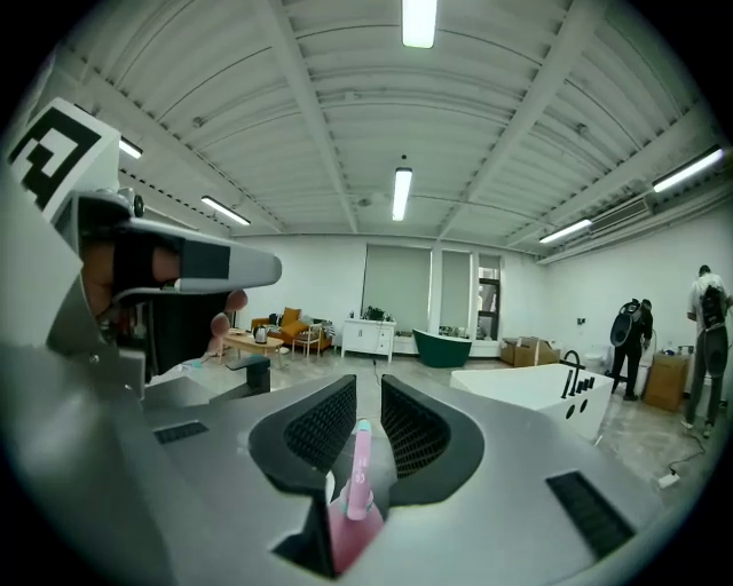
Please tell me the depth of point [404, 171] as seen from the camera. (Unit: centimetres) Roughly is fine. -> 162
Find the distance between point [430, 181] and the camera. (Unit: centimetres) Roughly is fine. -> 210
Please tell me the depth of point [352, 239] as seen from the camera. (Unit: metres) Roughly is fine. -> 3.99
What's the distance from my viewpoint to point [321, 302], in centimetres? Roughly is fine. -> 392
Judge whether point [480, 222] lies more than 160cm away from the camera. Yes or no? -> yes
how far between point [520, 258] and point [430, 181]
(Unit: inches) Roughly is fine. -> 136
